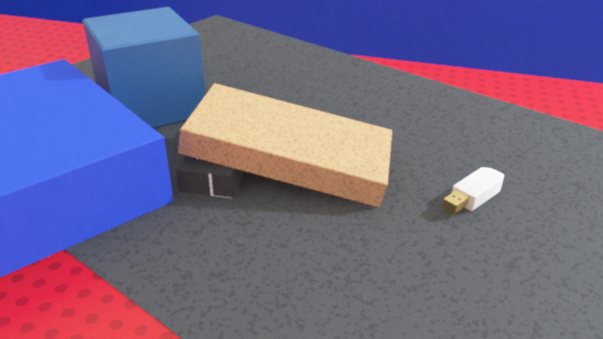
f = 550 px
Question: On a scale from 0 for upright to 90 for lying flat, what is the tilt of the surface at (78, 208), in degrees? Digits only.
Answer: 0

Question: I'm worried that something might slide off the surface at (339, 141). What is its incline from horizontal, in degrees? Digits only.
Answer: 10

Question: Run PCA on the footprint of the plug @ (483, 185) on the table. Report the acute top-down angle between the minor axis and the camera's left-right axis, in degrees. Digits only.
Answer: 48

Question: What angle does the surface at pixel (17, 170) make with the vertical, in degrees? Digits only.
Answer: 90

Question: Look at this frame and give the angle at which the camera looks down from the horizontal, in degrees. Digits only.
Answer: 34

